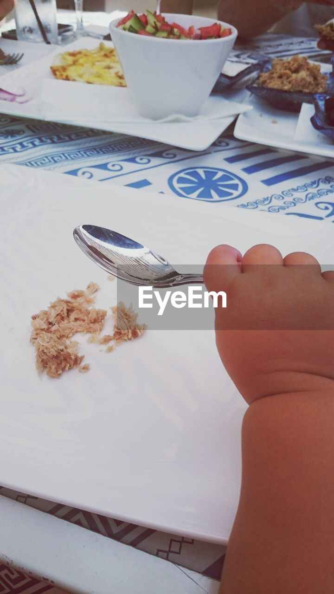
What distance separates the white bowl near (171, 67) from the camera, in centimeters? Answer in a sentence. -> The depth of the white bowl near (171, 67) is 64.3 cm.
From the camera, how far is the food in dark bowl near (291, 83), in centimeters? Answer in a sentence. -> The estimated depth of the food in dark bowl near (291, 83) from the camera is 73.5 cm.
Tell me the distance from the camera to the omelette. In centimeters, please. Answer in a sentence. -> The z-distance from the camera to the omelette is 78.4 cm.
Please tell me the depth of pixel (128, 473) as seen from the camera. In centimeters, please. Answer in a sentence. -> Looking through the camera, pixel (128, 473) is about 38.6 cm away.
As seen in the photo, which lies farther from the camera: pixel (124, 258) or pixel (291, 108)? Answer in a sentence. -> Of pixel (124, 258) and pixel (291, 108), the more remote from the camera is pixel (291, 108).
The food in dark bowl near (291, 83) to the white bowl near (171, 67), how far, in centimeters? Reply in plain English. -> Straight-line distance, the food in dark bowl near (291, 83) to the white bowl near (171, 67): 17.0 cm.
Does pixel (332, 196) fall at a range of less than 100 cm from the camera? -> Yes
